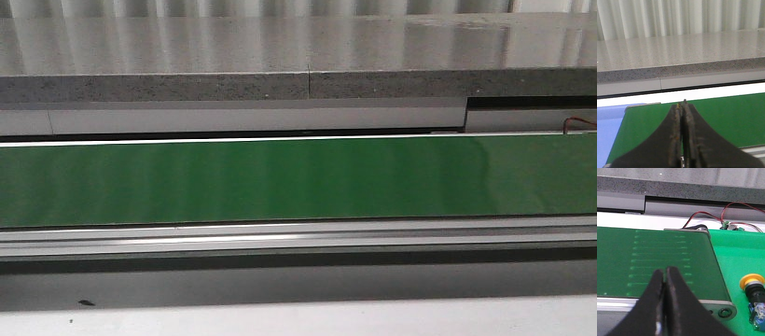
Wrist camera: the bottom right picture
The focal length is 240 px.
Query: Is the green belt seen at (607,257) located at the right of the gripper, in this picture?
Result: No.
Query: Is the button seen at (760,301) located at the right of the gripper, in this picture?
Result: Yes.
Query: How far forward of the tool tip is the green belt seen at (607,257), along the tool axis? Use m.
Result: 0.192 meters.
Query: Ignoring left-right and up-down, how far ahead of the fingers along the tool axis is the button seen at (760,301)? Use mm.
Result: 173 millimeters.
